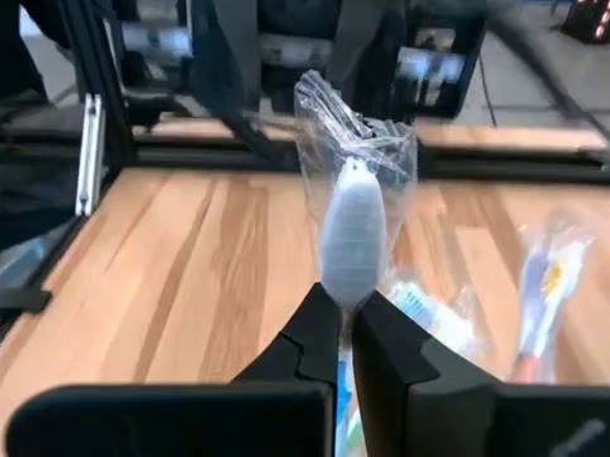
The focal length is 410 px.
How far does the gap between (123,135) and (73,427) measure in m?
0.598

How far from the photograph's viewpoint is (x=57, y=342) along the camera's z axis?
0.371m

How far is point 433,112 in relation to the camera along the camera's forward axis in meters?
0.222

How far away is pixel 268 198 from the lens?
0.547 metres

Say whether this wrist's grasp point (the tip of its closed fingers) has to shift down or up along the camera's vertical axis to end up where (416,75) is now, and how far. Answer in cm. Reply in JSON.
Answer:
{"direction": "up", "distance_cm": 9.7}

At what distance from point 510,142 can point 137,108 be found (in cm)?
59.3

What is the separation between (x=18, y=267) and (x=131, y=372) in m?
1.319

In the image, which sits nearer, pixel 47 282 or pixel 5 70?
pixel 47 282

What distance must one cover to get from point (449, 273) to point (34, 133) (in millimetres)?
619

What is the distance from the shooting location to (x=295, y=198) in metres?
0.549

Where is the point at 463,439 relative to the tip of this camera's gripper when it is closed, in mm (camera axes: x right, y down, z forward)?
(6, 3, -68)

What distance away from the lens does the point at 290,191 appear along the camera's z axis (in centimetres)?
56.4

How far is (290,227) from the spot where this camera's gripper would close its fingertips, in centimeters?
39.7

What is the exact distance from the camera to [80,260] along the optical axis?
0.450 meters

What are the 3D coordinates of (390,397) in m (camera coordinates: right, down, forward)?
(0.013, 0.027, 0.064)

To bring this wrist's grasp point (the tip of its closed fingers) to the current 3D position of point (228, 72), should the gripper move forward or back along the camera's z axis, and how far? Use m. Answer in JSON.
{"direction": "forward", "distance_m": 0.079}

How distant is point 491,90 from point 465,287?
320.9cm

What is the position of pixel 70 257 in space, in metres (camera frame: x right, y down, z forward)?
(-0.260, 0.032, 0.453)

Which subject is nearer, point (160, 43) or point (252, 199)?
point (160, 43)

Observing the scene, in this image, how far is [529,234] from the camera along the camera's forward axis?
0.505 metres

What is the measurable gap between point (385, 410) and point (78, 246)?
48.3 centimetres

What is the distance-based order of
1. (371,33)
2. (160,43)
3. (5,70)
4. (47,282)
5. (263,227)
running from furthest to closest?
(5,70) > (263,227) > (47,282) > (160,43) > (371,33)

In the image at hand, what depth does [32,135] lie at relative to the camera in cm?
61.4

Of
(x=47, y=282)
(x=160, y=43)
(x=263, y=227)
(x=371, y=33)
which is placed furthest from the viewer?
(x=263, y=227)

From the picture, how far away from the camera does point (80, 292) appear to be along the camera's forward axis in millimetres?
416

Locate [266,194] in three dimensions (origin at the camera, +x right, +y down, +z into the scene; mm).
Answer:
(-52, -45, 555)

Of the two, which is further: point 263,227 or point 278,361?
point 263,227
